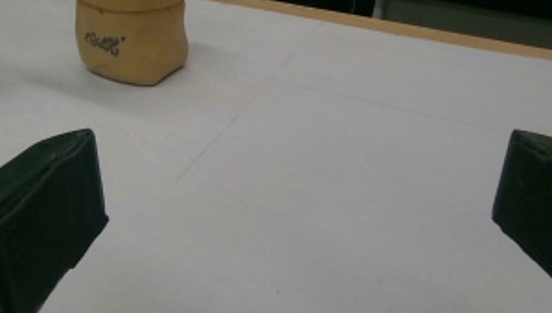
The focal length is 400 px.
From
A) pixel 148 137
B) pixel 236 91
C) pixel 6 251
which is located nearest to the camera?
pixel 6 251

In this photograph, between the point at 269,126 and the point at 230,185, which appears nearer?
the point at 230,185

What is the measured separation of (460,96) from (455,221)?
141 millimetres

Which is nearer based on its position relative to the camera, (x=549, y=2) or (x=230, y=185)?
(x=230, y=185)

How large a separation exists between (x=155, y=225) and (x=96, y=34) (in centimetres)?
16.2

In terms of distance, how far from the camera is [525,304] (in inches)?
6.79

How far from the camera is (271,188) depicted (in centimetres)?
22.0

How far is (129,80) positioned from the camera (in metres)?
0.293

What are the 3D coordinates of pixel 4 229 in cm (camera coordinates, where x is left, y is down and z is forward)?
(4.0, 1.1, 5.8)

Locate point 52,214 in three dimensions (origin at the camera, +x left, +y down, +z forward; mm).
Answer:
(39, 10, 69)

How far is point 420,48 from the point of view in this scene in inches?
15.03

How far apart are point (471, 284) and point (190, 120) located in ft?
0.610

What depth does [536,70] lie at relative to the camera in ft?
1.159

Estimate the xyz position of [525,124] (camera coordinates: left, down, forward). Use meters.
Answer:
(-0.174, -0.023, 0.282)

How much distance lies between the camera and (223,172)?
229 mm

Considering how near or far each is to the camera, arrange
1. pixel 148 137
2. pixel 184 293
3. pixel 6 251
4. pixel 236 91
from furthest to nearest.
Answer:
pixel 236 91, pixel 148 137, pixel 184 293, pixel 6 251

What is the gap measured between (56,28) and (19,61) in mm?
76

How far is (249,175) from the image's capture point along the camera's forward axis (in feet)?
0.745

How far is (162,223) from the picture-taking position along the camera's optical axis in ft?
0.645

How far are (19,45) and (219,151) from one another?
24.3 centimetres

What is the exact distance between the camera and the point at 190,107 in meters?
0.280

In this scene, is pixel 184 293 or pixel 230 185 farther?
pixel 230 185

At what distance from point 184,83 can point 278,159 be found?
114 mm
